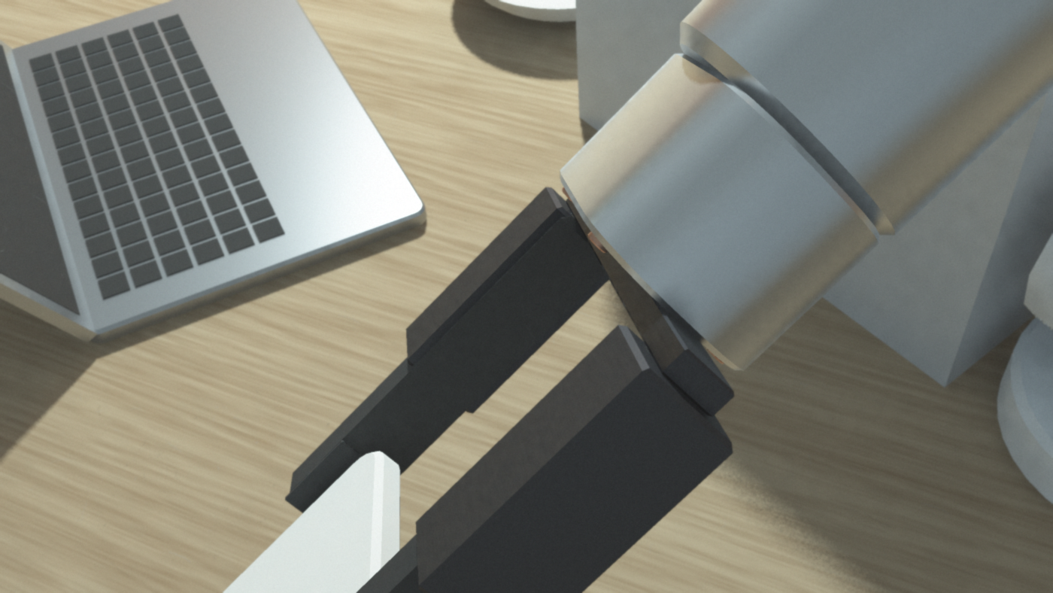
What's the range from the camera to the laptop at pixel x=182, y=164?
Its depth is about 74.4 centimetres.
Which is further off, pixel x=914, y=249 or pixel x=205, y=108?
That would be pixel x=205, y=108.
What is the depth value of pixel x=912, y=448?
58.2 centimetres or so.
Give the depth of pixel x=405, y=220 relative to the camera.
It's 69.9 centimetres away.
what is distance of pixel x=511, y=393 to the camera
Around 62.0 centimetres.
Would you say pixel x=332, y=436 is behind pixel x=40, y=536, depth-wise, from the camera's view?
No
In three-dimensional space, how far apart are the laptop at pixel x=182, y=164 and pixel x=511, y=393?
About 28.4 centimetres.
